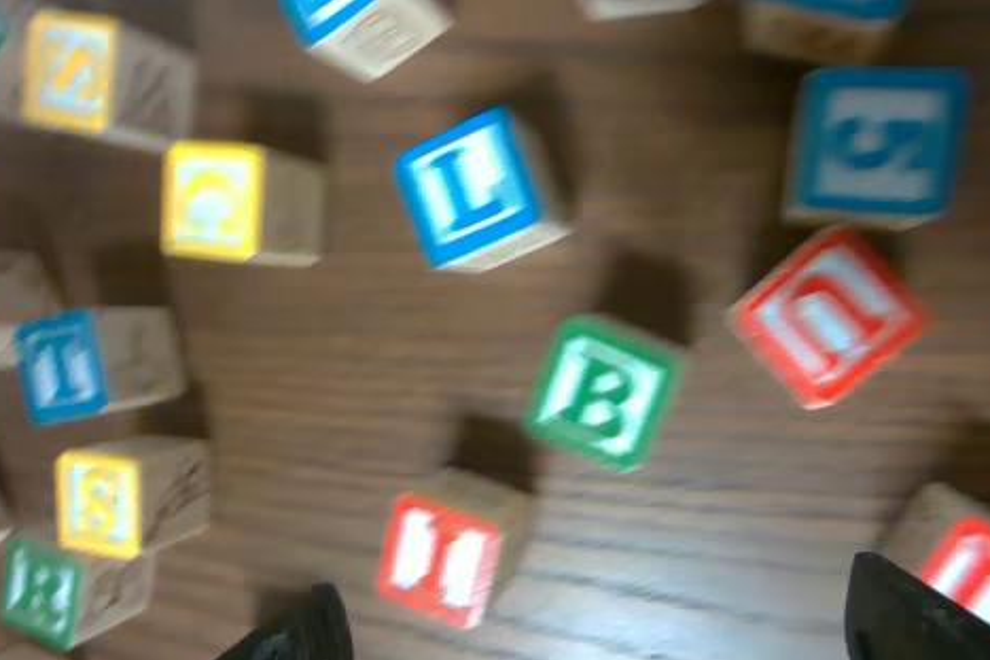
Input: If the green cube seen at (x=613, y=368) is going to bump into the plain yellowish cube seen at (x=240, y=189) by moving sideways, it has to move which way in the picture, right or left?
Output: left
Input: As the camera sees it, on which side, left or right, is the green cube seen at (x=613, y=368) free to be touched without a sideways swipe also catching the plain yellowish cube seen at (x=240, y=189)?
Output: right
